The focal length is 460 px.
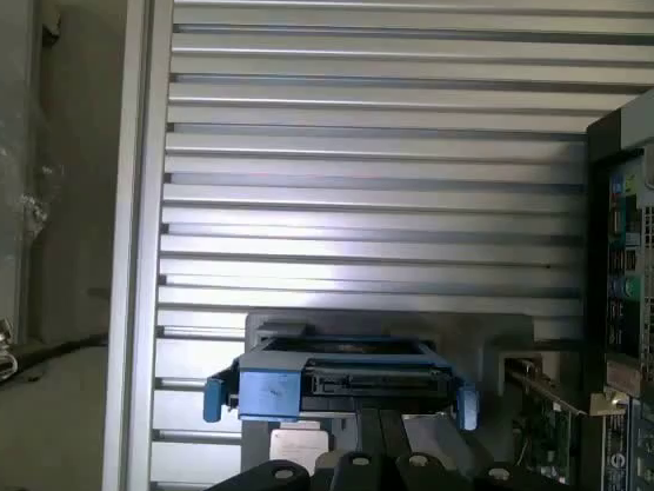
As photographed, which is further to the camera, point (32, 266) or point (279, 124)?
point (32, 266)

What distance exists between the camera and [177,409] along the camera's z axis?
359mm

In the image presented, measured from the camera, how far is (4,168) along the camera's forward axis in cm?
108.9

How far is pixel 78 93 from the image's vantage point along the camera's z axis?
1.264 m

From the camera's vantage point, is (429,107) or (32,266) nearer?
(429,107)

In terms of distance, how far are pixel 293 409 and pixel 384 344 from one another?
119 millimetres

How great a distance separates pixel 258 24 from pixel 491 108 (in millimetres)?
196

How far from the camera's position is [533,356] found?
0.992 ft

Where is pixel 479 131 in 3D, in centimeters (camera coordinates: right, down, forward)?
(11.8, -8.8, 35.3)

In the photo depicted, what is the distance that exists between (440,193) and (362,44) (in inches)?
5.23

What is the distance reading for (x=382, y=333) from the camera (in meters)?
0.348

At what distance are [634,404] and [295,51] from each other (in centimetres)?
35.5

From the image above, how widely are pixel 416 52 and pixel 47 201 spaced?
108.5cm

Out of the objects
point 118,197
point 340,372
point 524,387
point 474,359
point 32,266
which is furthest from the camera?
point 32,266

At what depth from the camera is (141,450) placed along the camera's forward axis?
1.173 ft

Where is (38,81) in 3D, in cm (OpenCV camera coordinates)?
(-73.4, -41.6, 119.2)

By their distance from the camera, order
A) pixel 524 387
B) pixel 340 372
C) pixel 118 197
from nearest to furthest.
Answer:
pixel 340 372
pixel 524 387
pixel 118 197

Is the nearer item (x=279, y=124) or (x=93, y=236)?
(x=279, y=124)

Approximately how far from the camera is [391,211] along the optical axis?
354 millimetres

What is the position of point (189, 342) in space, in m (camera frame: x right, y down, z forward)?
(-0.105, 0.075, 0.360)

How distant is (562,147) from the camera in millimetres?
348

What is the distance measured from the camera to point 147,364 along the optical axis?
36.1 centimetres

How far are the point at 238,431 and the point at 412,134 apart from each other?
0.866 ft
